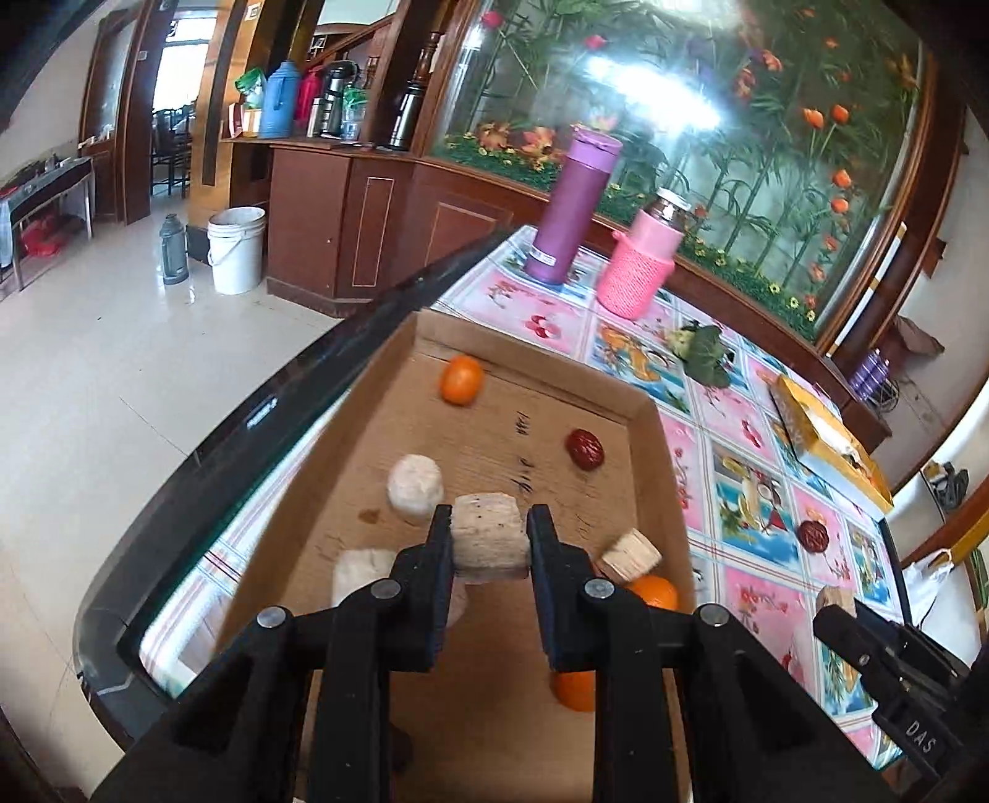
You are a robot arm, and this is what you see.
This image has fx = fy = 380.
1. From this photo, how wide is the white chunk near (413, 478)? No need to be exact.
28 mm
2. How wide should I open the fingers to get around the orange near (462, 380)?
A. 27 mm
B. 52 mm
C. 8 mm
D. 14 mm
A
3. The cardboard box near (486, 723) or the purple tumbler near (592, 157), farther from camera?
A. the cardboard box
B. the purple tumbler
B
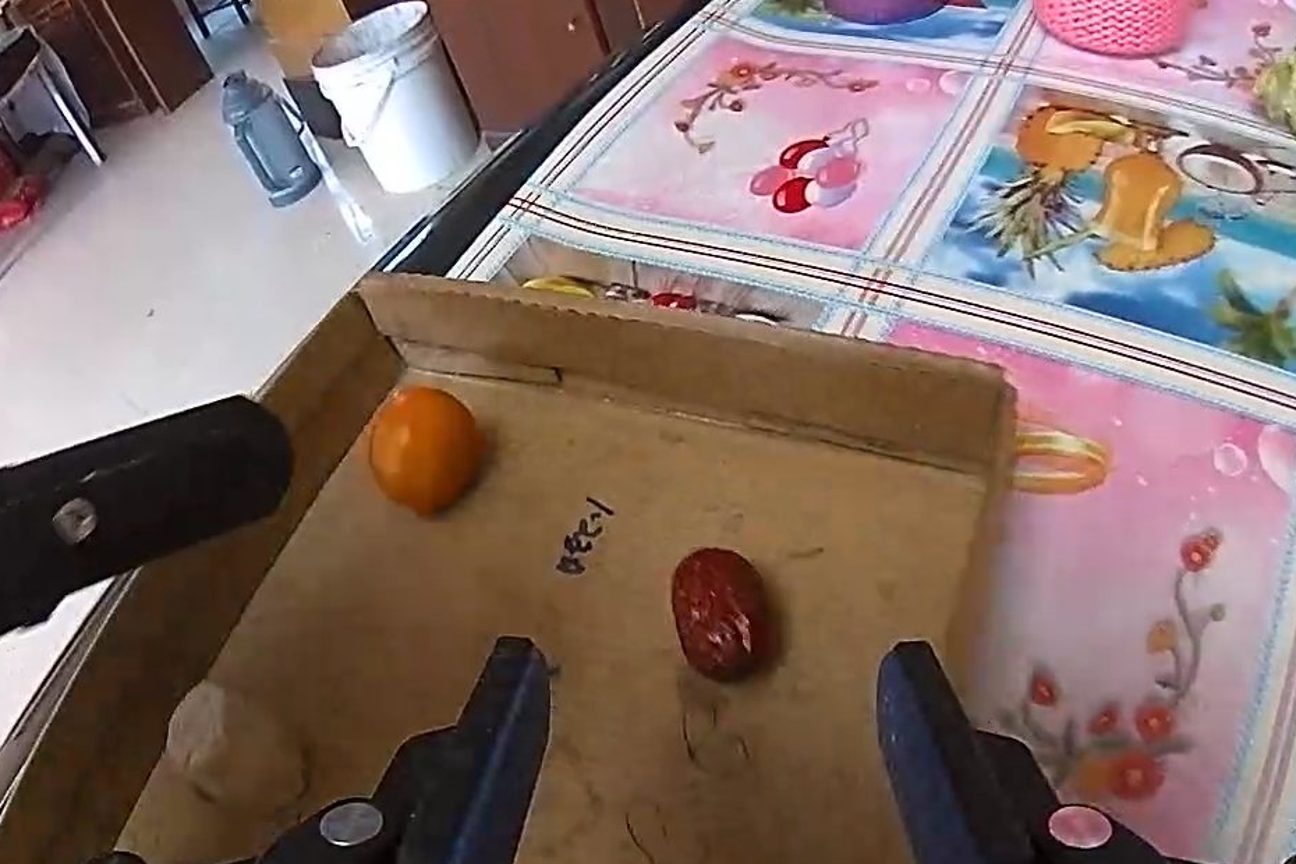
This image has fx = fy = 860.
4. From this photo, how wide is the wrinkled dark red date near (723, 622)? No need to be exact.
21 mm
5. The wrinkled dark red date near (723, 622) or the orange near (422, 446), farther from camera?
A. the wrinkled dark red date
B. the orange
B
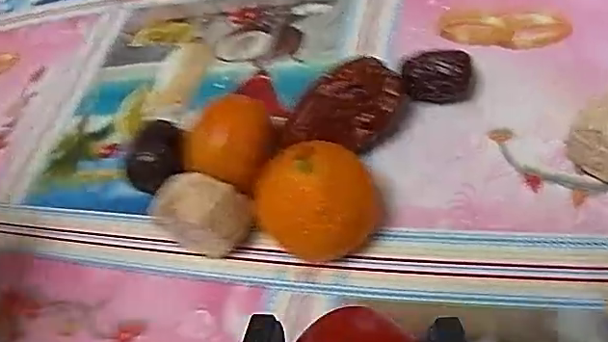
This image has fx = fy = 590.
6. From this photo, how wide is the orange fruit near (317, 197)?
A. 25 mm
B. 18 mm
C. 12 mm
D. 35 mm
D
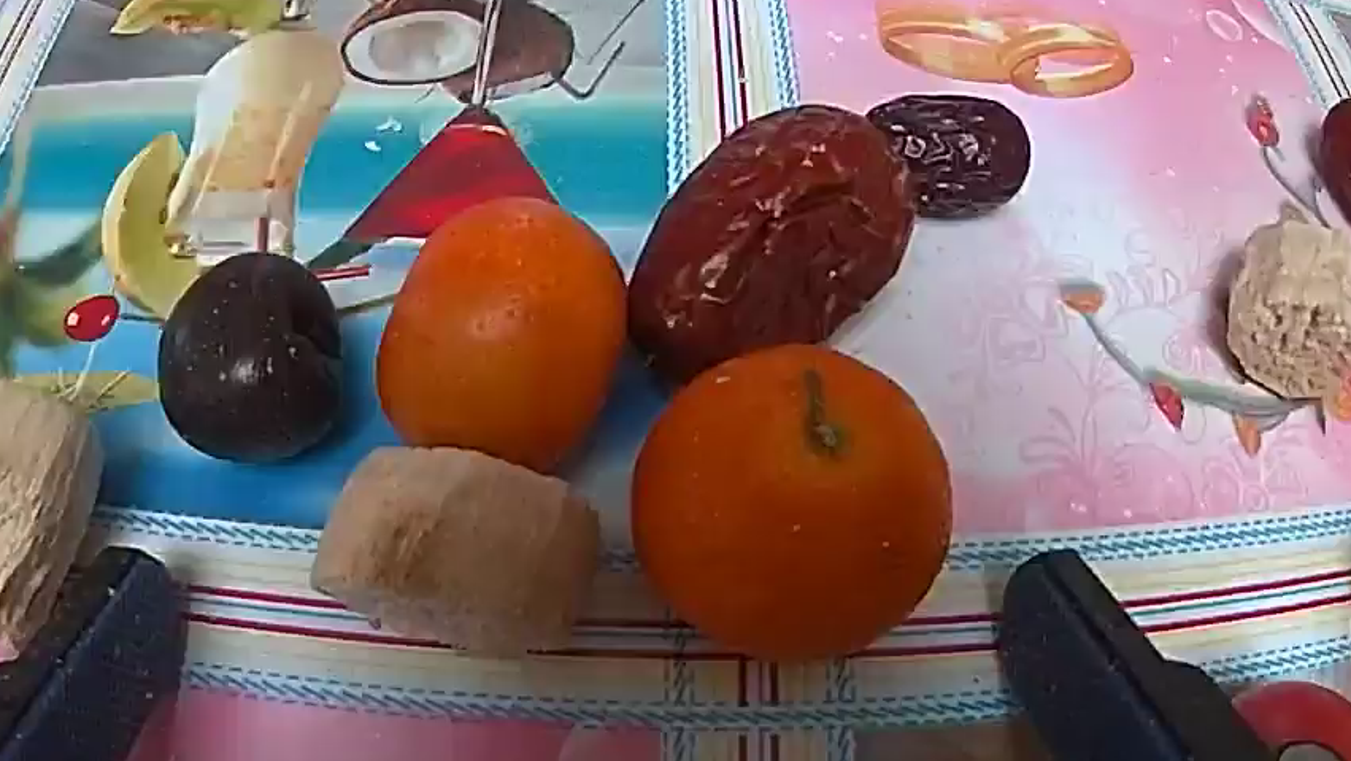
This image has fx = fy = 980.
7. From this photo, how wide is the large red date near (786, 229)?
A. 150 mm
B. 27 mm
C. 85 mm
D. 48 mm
B
